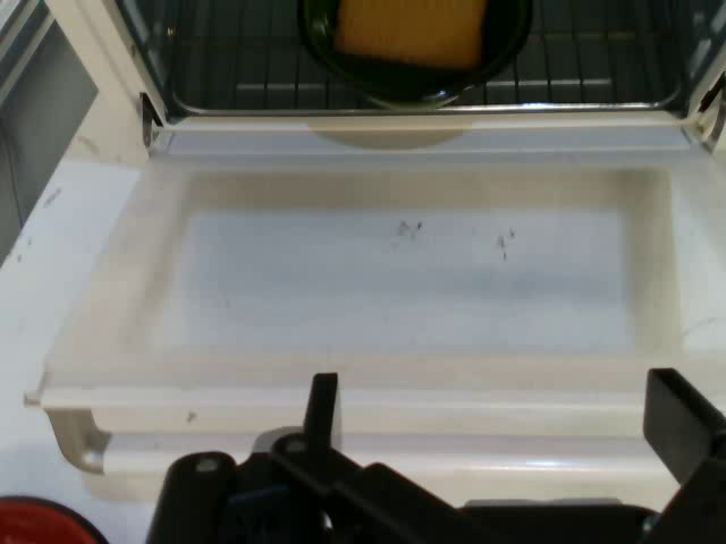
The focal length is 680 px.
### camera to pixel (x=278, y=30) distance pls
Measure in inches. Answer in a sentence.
Pixel (x=278, y=30) sits 22.9 in from the camera.

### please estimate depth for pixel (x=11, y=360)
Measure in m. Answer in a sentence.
From where the picture was taken, pixel (x=11, y=360) is about 0.491 m away.

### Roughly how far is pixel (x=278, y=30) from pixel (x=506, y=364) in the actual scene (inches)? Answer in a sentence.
Going straight from pixel (x=278, y=30) to pixel (x=506, y=364) covers 15.0 in.

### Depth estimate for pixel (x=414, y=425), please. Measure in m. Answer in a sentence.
Pixel (x=414, y=425) has a depth from the camera of 0.339 m.

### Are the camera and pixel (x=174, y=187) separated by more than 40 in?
no

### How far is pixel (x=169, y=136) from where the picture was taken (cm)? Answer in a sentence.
Relative to the camera, pixel (x=169, y=136) sits at a depth of 53.7 cm.

